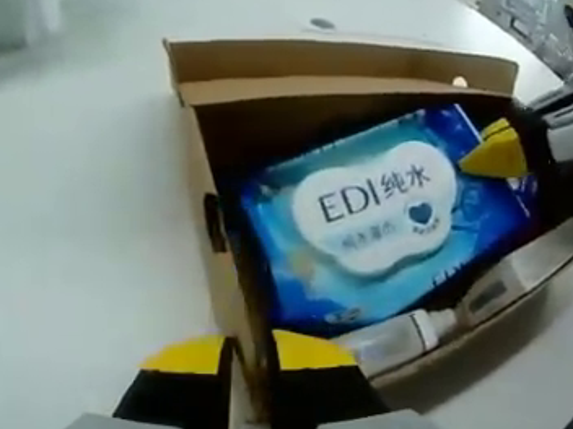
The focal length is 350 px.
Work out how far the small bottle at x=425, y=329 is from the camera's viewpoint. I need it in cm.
The camera is 18.1 cm from the small bottle at x=425, y=329.
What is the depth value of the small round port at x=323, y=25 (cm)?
Roughly 48.2 cm from the viewpoint.
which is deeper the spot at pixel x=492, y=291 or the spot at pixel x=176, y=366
The spot at pixel x=492, y=291 is the farther one.
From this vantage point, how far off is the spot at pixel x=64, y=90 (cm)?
I'd say 29.9 cm.
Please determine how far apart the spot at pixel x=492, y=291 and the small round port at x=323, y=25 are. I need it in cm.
Estimated: 46.1 cm.
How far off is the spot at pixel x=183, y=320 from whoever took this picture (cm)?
Roughly 19.0 cm.
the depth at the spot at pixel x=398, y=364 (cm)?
The camera is 16.7 cm from the spot at pixel x=398, y=364.
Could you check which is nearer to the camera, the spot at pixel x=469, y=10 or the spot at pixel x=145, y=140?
The spot at pixel x=145, y=140, by the look of it.
